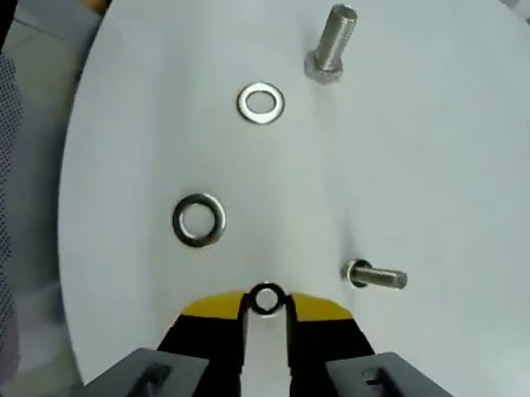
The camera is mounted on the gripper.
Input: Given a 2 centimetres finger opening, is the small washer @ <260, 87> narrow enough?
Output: No.
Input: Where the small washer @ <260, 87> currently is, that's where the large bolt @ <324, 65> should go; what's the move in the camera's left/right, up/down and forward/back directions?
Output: Left: 5.0 centimetres; down: 1.8 centimetres; forward: 0.8 centimetres.
